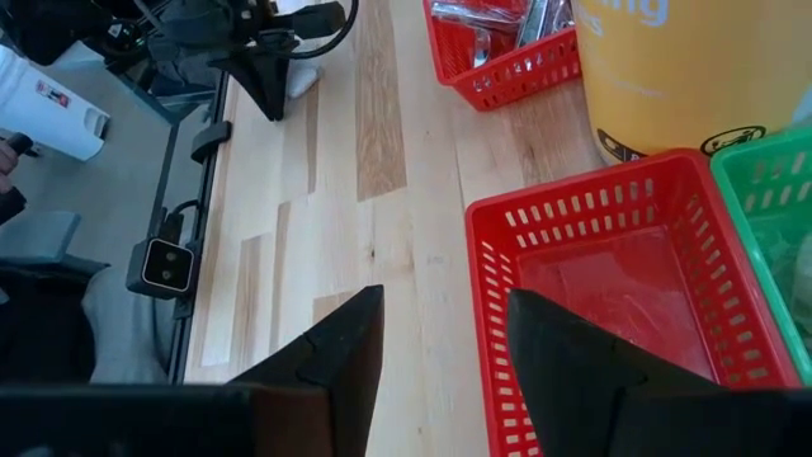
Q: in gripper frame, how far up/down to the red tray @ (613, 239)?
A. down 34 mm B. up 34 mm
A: A
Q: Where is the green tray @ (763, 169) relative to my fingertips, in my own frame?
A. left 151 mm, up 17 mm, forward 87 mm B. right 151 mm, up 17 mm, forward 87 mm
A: B
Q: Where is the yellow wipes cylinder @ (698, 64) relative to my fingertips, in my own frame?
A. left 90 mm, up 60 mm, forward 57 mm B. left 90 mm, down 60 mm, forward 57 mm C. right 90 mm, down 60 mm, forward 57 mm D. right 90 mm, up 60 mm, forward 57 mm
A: D
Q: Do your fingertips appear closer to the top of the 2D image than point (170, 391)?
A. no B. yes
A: B
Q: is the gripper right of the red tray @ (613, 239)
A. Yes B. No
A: B
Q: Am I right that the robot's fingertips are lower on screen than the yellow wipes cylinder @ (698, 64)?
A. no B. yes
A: B
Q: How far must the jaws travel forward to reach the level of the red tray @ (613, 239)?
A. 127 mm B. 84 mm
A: A
